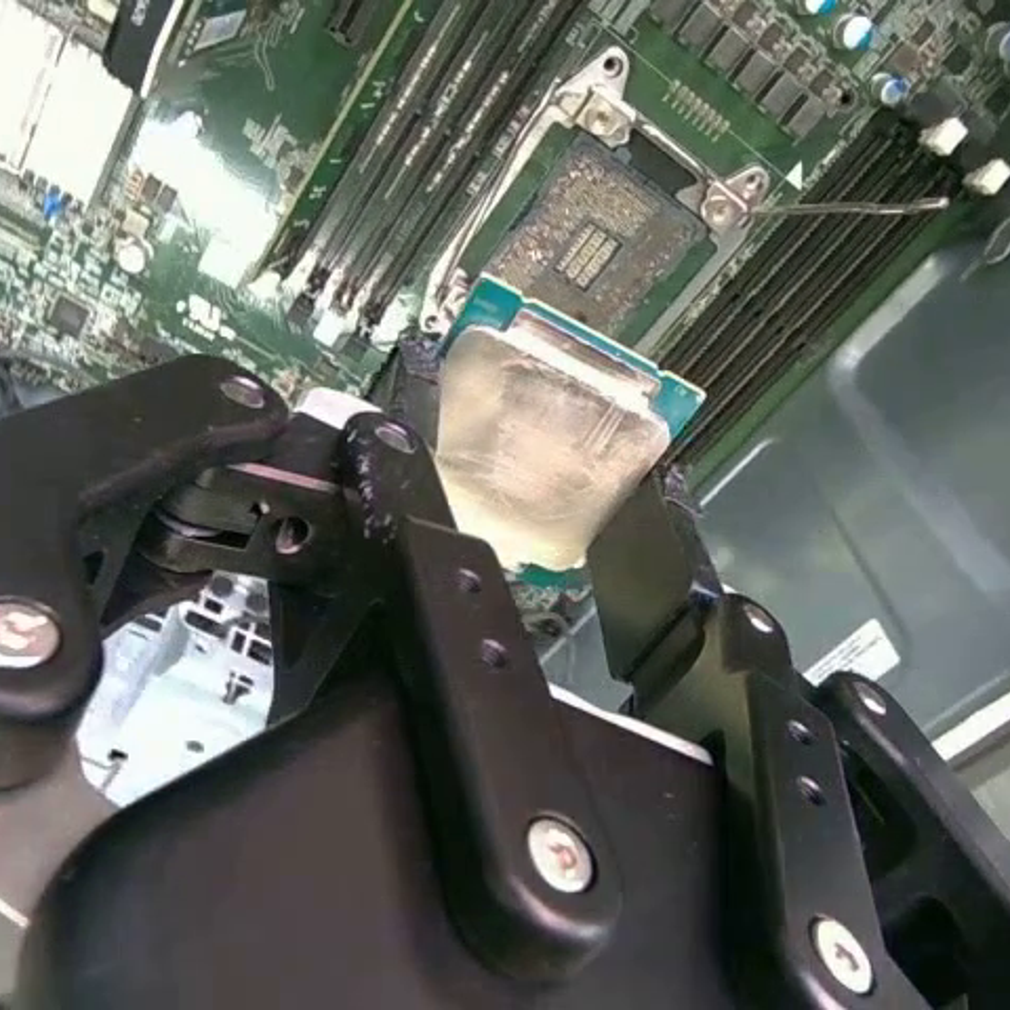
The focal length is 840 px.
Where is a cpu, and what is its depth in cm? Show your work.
Position in the image: (546, 432)
Edge pixels: (437, 382), (627, 492)
Apparent size = sqrt((627 - 437)**2 + (492 - 382)**2) = 220 px
Real size ~ 4.0 cm
Depth = focal length * real size / apparent size = 840 * 4.0 / 220 = 15.3 cm
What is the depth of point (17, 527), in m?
0.069
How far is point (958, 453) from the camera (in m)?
0.223
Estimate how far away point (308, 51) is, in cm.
23.4
